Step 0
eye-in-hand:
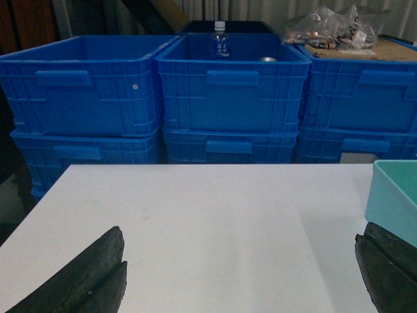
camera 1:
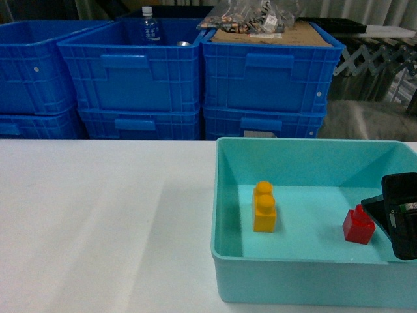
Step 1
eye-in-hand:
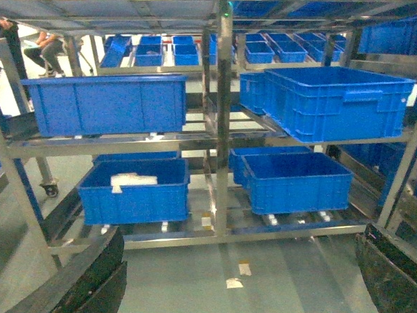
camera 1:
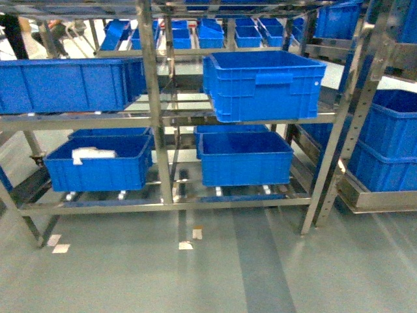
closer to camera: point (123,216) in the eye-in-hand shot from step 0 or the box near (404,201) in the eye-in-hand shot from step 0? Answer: The box near (404,201) in the eye-in-hand shot from step 0 is closest.
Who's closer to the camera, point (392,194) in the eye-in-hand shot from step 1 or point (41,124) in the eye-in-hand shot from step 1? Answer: point (41,124) in the eye-in-hand shot from step 1
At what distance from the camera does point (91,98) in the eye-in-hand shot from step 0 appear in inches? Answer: 23.1 inches.
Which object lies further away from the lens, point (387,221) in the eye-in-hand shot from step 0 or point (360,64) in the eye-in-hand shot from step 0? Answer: It would be point (360,64) in the eye-in-hand shot from step 0.
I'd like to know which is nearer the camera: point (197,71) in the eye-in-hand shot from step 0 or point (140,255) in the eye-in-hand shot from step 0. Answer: Point (140,255) in the eye-in-hand shot from step 0, by the look of it.
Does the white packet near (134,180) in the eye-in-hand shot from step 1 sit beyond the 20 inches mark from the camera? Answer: Yes.
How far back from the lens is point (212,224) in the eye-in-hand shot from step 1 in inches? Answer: About 54.9 inches.
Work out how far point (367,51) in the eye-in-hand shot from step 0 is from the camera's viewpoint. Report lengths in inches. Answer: I'd say 30.0 inches.
